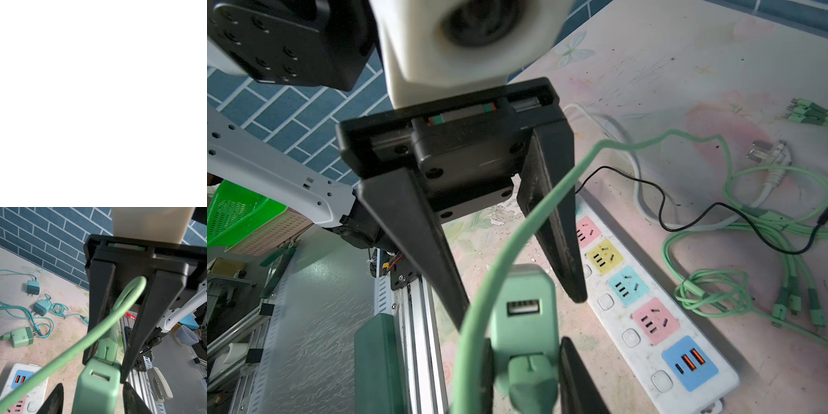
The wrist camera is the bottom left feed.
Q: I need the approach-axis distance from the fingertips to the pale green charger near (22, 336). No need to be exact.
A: 190 mm.
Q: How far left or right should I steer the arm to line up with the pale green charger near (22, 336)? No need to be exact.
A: 175 mm to the left.
